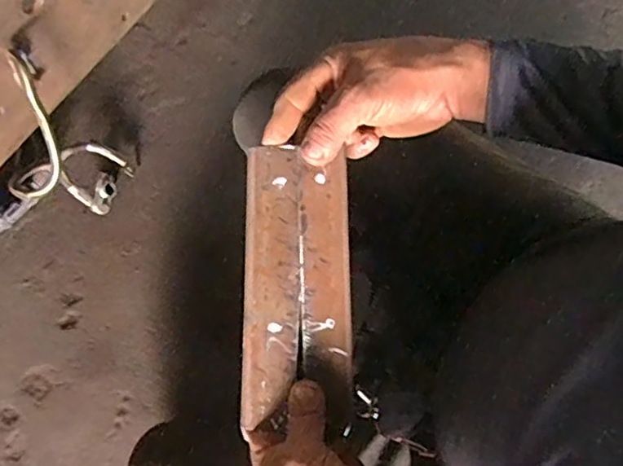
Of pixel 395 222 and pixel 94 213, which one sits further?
pixel 94 213

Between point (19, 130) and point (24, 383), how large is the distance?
36.8 centimetres

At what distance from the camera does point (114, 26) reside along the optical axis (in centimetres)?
60.2

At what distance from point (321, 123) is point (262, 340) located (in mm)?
168

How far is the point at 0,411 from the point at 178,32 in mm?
589

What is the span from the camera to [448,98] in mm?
409

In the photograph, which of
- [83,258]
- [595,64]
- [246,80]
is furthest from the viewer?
[246,80]

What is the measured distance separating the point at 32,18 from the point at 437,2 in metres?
0.631

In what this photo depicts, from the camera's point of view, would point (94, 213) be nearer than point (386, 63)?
No

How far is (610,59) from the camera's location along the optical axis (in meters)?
0.382

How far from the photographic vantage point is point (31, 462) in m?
0.738

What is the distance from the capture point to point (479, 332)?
472mm

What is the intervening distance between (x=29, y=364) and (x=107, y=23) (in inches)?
17.86

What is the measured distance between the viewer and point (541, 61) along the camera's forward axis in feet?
1.287

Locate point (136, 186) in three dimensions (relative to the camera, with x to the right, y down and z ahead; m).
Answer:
(-0.246, -0.066, 0.821)

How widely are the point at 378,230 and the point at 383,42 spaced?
0.211m

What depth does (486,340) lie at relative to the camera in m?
0.465

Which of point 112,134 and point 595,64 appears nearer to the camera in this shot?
point 595,64

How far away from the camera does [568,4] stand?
0.908 m

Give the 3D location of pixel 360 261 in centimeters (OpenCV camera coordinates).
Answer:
(4.7, 2.8, 57.1)

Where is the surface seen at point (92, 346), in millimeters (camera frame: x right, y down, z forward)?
(-288, 150, 768)

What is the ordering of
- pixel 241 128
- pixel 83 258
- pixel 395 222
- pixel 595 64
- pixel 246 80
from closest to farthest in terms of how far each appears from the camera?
pixel 595 64
pixel 395 222
pixel 241 128
pixel 83 258
pixel 246 80

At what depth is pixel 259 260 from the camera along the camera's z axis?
44.0 cm
